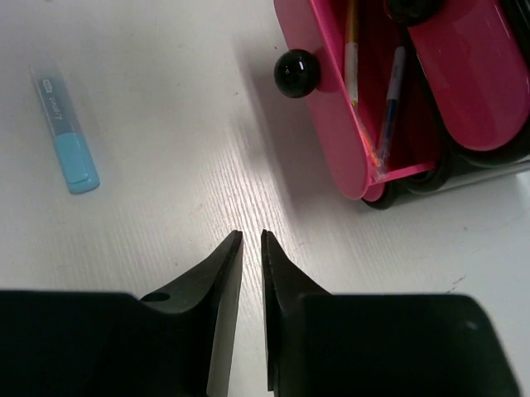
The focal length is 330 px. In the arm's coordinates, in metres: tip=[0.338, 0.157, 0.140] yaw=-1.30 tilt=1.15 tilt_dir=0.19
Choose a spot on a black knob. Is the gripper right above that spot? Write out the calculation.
Black knob: pixel (296, 69)
Going straight down, the gripper lands at: (227, 261)
Error right in the image ≈ 0.029 m
Error up in the image ≈ 0.111 m
Image right, in the arm's axes = (cos(yaw), sin(yaw)) = (cos(-1.30), sin(-1.30)) = (0.267, -0.964)
Image up, in the arm's axes = (-sin(yaw), cos(yaw)) = (0.964, 0.267)
Move = error right * image right + error up * image up = 0.029 * (0.267, -0.964) + 0.111 * (0.964, 0.267) = (0.115, 0.002) m
Target = tip + move = (0.338, 0.157) + (0.115, 0.002) = (0.453, 0.159) m
Distance to move = sqrt(0.115^2 + 0.002^2) = 0.115 m
Lined up (within 0.02 m)? 0.115 >= 0.02, so no
